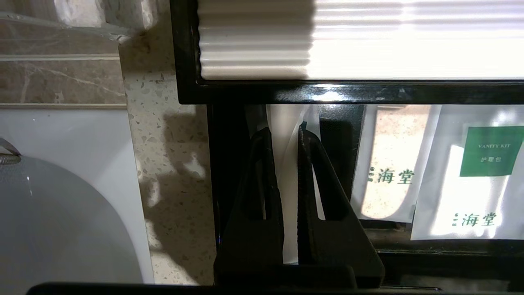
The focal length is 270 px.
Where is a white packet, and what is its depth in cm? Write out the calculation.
Position in the image: (399, 126)
Opposite edges: (358, 155), (425, 166)
Size in pixels = sqrt((425 - 358)**2 + (166 - 155)**2) = 68 px
Real size ~ 3.7 cm
Depth = focal length * real size / size in pixels = 270 * 3.7 / 68 = 14.7 cm
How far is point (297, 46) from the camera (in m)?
0.102
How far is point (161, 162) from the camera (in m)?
0.176
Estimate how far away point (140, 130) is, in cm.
17.1
